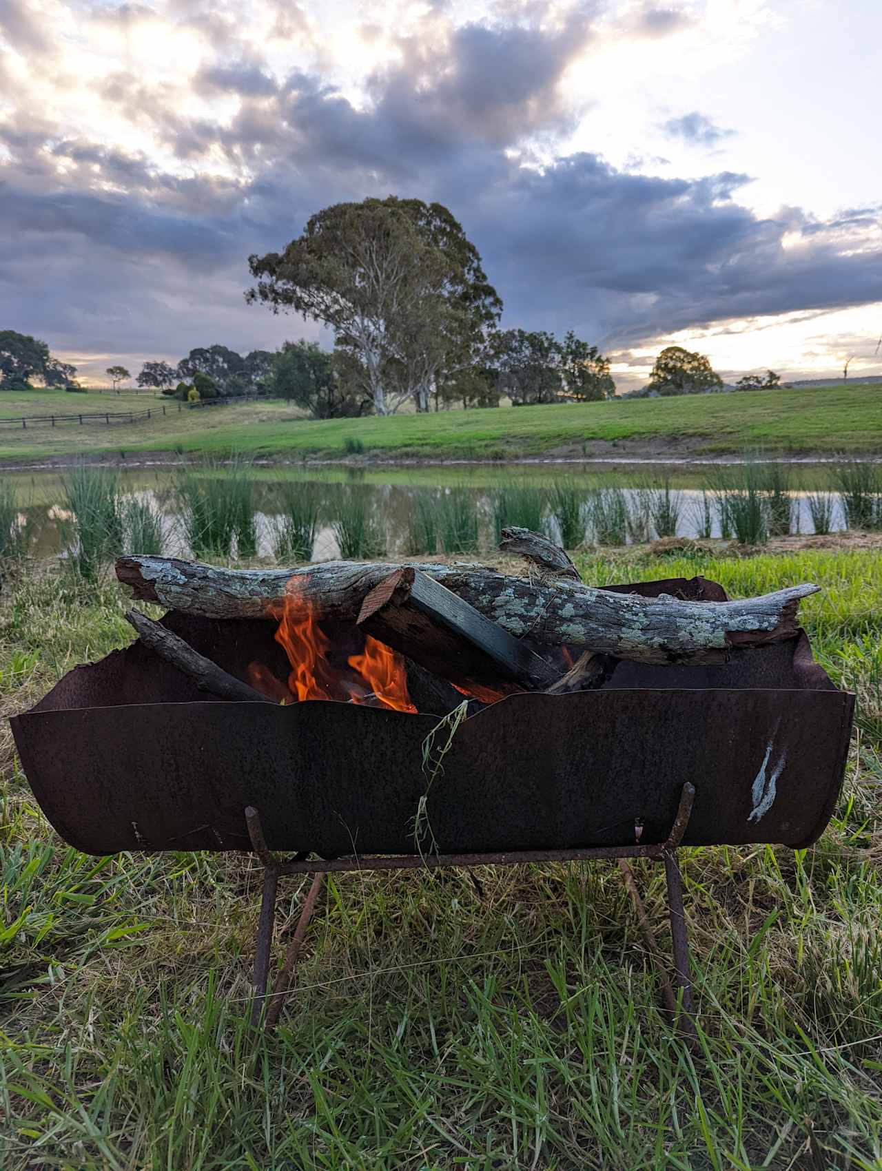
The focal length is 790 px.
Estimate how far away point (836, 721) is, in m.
0.828
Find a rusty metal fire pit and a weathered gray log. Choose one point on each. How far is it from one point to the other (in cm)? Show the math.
Rusty metal fire pit: pixel (485, 778), depth ≈ 84.3 cm
Weathered gray log: pixel (491, 598), depth ≈ 94.2 cm
Offset in the image plane ≈ 19.1 cm
Depth offset = 94.2 − 84.3 = 9.9 cm
Distance = √(offset in the image plane² + depth offset²) = √(19.1² + 9.9²) = 21.5 cm
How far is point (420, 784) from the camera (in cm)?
84.6
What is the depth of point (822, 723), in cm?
83.0
